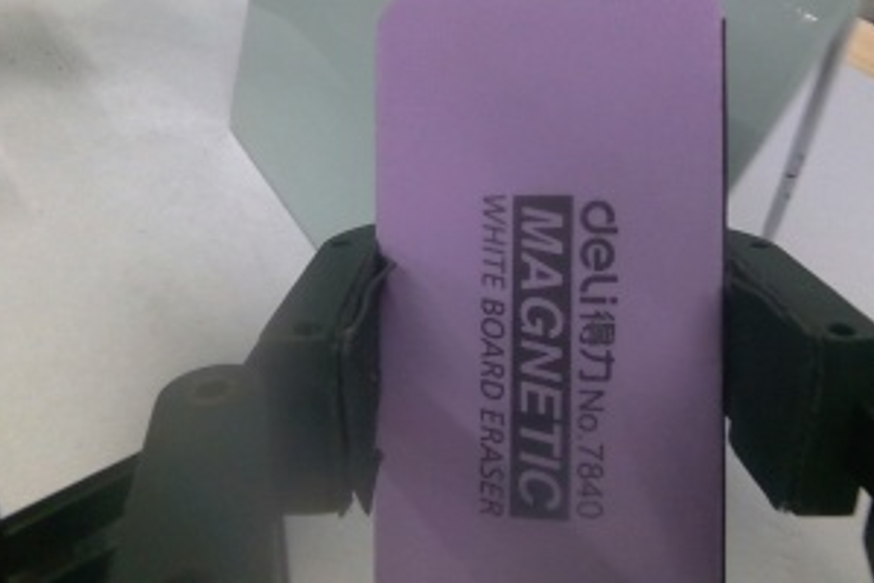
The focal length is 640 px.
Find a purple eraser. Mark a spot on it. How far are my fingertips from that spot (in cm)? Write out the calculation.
Where the fingertips would meet: pixel (535, 269), depth: about 11.2 cm
Purple eraser: pixel (549, 199), depth: about 8.0 cm
Forward = object depth - fingertip depth = 8.0 - 11.2 = -3.2 cm
Right of the fingertips: about -0.1 cm
Down from the fingertips: about -1.1 cm
Distance = sqrt(forward^2 + right^2 + down^2) = sqrt((-3.2)^2 + (-0.1)^2 + (-1.1)^2) = 3.4 cm
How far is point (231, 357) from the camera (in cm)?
21.6
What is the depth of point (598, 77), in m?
0.08
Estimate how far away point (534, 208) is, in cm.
8.0
